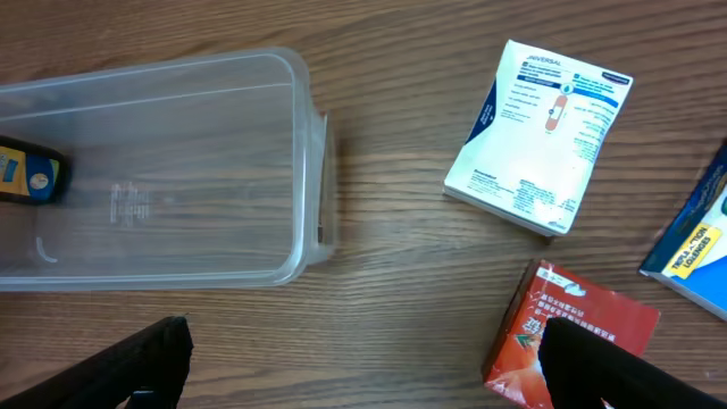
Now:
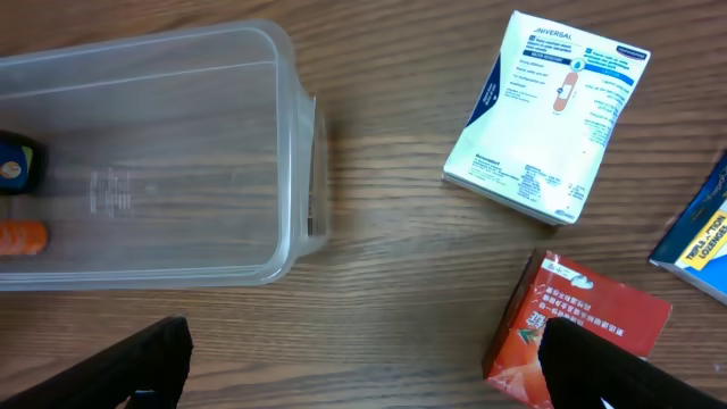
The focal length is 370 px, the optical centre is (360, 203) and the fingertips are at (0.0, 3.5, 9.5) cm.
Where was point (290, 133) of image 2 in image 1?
[304, 149]
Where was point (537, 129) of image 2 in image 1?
[531, 146]
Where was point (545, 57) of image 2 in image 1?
[537, 81]
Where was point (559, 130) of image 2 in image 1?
[551, 147]
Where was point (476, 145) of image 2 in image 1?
[474, 161]
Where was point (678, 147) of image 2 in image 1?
[664, 164]
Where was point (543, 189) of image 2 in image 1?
[537, 201]
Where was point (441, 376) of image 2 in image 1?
[442, 382]
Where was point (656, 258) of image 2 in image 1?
[645, 268]
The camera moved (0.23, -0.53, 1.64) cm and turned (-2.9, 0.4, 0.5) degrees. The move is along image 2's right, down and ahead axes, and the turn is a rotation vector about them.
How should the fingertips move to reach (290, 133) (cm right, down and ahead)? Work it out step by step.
Match in image 1: (304, 149)
Lens distortion: small
Corrected for the turn = (304, 149) rotated by (2.9, -0.4, -0.5) degrees = (300, 130)
Disparity in x = 300 − 290 = 10 px
Pixels from centre = 300 − 360 = -60 px
Depth = (focal length × move right − pixels from centre × move ahead) / disparity = (370 × 0.23 − (-60) × 1.64) / 10 = (85.1 − (-98.4)) / 10 = 183.5 / 10 = 18.4 cm
Right of the camera = (x − centre x) × depth / focal length = (290 − 360) × 18.4 / 370 = -3.5 cm
Down from the camera = (y − centre y) × depth / focal length = (133 − 203) × 18.4 / 370 = -3.5 cm
From the fingertips = (right, down, depth) − fingertips = (-3.5, -3.5, 18.4) − (0.0, 3.5, 9.5) = (-3.5, -7.0, 8.9) cm
Between the fingers? no
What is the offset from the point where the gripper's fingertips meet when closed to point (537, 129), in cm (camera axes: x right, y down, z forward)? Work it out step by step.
Match in image 1: (531, 146)
Lens distortion: small
Corrected for the turn = (531, 146) rotated by (2.9, -0.4, -0.5) degrees = (529, 125)
Disparity in x = 529 − 537 = -8 px, too small to triangulate
Depth ≈ 21.4 cm
Right of the camera = (x − centre x) × depth / focal length = (537 − 360) × 21.4 / 370 = 10.2 cm
Down from the camera = (y − centre y) × depth / focal length = (129 − 203) × 21.4 / 370 = -4.3 cm
From the fingertips = (right, down, depth) − fingertips = (10.2, -4.3, 21.4) − (0.0, 3.5, 9.5) = (10.2, -7.8, 11.9) cm
Between the fingers? no
